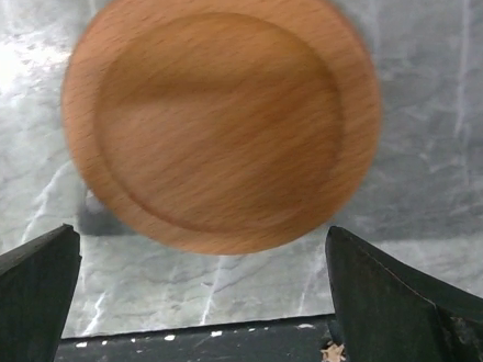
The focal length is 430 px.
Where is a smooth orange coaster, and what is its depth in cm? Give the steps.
Pixel: (223, 101)
Endpoints: (63, 108), (379, 108)
Apparent span = 379 − 63 = 316 px
True span ≈ 8.6 cm
Depth = focal length × true span ÷ apparent span = 430 × 8.6 ÷ 316 = 11.7 cm
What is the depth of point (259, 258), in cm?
16.1
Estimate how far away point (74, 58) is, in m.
0.111
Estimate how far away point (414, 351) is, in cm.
8.2
